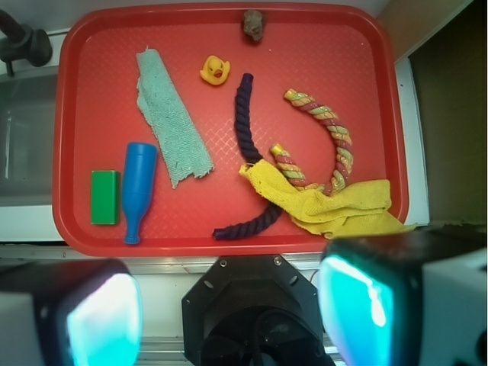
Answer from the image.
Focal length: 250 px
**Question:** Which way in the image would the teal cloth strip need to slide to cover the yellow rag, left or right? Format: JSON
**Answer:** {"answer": "right"}

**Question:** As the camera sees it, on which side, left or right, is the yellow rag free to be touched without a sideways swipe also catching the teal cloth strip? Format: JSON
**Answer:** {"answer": "right"}

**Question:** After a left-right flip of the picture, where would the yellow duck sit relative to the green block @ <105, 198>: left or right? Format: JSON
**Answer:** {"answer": "left"}

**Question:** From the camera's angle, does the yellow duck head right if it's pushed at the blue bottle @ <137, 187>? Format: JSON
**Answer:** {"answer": "no"}

